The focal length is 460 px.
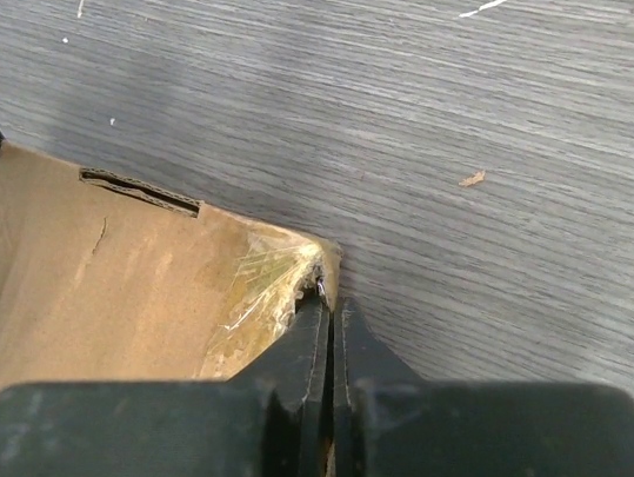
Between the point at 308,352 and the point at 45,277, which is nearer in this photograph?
the point at 308,352

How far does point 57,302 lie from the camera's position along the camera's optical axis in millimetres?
158

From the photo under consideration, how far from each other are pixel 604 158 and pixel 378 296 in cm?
8.5

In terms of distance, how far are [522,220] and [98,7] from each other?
211 mm

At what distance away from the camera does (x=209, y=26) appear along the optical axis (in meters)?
0.200

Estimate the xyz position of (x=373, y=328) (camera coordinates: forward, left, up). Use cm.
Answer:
(15.0, -1.9, -2.9)

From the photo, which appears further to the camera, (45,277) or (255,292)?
(45,277)

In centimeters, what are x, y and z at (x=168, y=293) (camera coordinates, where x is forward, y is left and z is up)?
(14.8, 4.7, -1.8)

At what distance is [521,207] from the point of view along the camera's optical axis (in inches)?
5.74

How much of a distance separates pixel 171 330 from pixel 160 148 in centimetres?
8.2

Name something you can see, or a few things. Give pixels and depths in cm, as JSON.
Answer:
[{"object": "box", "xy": [102, 279], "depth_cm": 15.5}]

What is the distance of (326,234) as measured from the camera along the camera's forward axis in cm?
16.3

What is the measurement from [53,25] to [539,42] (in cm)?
21.7

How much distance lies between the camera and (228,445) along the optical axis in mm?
32

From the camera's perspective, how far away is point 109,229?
15.7 centimetres

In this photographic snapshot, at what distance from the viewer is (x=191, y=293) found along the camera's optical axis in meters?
0.146

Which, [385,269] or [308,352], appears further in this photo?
[385,269]

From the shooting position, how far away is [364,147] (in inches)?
6.55
